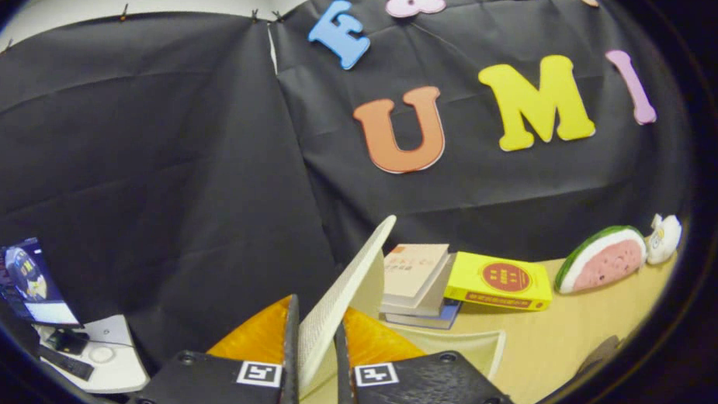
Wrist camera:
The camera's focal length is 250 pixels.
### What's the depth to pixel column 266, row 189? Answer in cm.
94.3cm

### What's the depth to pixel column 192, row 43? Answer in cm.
64.3cm

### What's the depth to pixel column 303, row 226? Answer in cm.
104.6cm

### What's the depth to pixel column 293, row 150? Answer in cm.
104.5cm

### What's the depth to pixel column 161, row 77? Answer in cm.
58.2cm

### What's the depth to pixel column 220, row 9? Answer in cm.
70.7cm

